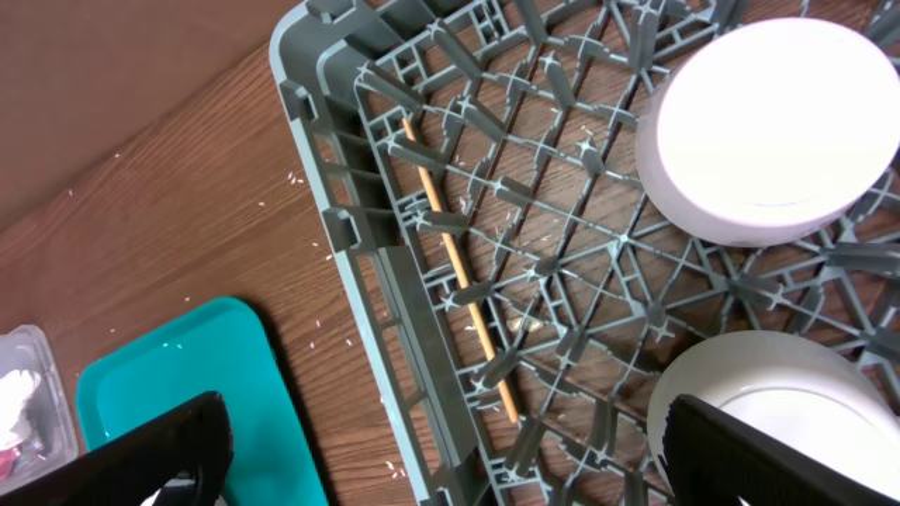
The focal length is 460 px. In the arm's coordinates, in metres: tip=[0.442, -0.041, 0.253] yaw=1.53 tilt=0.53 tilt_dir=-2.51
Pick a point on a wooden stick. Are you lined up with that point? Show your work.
Wooden stick: at (411, 134)
Where the gripper would land: (566, 295)
Error right in the image ~ -0.115 m
Error up in the image ~ 0.120 m
Image right, in the arm's axes = (cos(yaw), sin(yaw)) = (cos(1.53), sin(1.53)) = (0.041, 0.999)
Image up, in the arm's axes = (-sin(yaw), cos(yaw)) = (-0.999, 0.041)
Move = error right * image right + error up * image up = -0.115 * (0.041, 0.999) + 0.120 * (-0.999, 0.041) = (-0.125, -0.110) m
Target = tip + move = (0.442, -0.041) + (-0.125, -0.110) = (0.317, -0.151) m
Length of the move = sqrt((-0.125)**2 + (-0.110)**2) = 0.167 m
Lined up (within 0.02 m)? 0.167 >= 0.02, so no
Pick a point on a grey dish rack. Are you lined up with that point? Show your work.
Grey dish rack: at (367, 61)
Where the gripper would land: (566, 295)
Error right in the image ~ -0.155 m
Error up in the image ~ 0.183 m
Image right, in the arm's axes = (cos(yaw), sin(yaw)) = (cos(1.53), sin(1.53)) = (0.041, 0.999)
Image up, in the arm's axes = (-sin(yaw), cos(yaw)) = (-0.999, 0.041)
Move = error right * image right + error up * image up = -0.155 * (0.041, 0.999) + 0.183 * (-0.999, 0.041) = (-0.189, -0.147) m
Target = tip + move = (0.442, -0.041) + (-0.189, -0.147) = (0.253, -0.188) m
Length of the move = sqrt((-0.189)**2 + (-0.147)**2) = 0.239 m
Lined up (within 0.02 m)? 0.239 >= 0.02, so no
